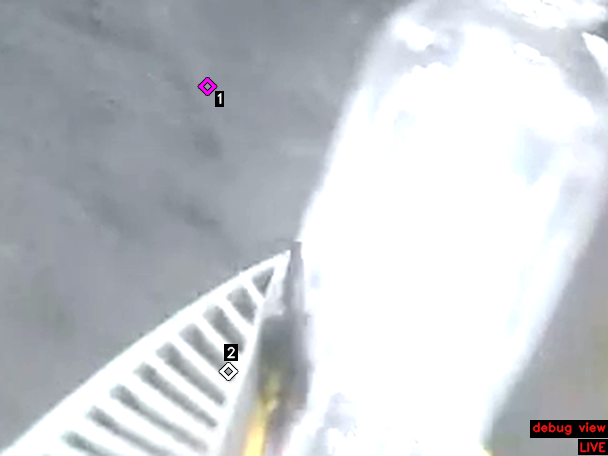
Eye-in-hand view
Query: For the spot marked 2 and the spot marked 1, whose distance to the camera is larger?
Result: The spot marked 1
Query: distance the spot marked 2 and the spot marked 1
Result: Approximately 7.9 centimeters
